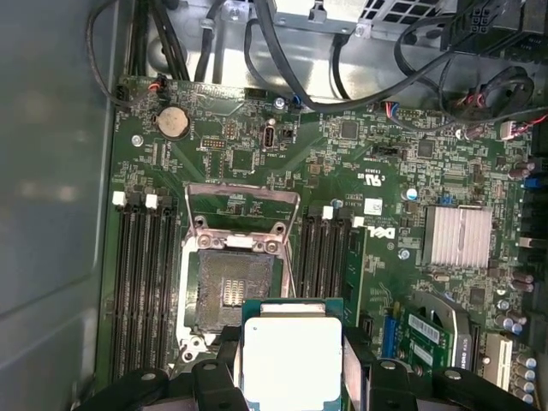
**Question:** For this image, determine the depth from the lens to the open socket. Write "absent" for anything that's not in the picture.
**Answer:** 236 millimetres.

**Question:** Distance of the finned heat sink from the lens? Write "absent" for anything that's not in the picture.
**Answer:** 241 millimetres.

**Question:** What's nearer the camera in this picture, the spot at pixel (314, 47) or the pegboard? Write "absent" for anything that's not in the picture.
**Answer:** absent

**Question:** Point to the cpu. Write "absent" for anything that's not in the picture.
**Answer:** (286, 355)

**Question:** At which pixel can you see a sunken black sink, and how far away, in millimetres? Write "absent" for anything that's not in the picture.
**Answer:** absent

